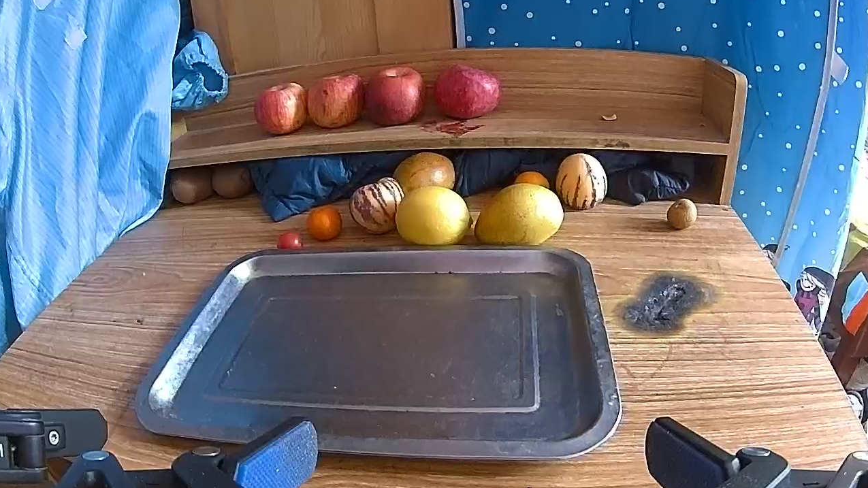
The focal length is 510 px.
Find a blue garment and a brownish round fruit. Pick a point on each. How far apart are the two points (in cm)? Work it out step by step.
Blue garment: pixel (87, 67), depth ≈ 39.5 cm
Brownish round fruit: pixel (374, 203), depth ≈ 43.0 cm
Difference across the image ≈ 38.7 cm
Depth difference = 43.0 − 39.5 = 3.5 cm
Total distance = √(difference across the image² + depth difference²) = √(38.7² + 3.5²) = 38.9 cm
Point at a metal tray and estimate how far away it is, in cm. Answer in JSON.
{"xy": [458, 353], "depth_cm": 32.6}
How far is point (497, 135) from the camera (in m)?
0.474
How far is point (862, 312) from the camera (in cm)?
92.1
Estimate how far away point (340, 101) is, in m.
0.497
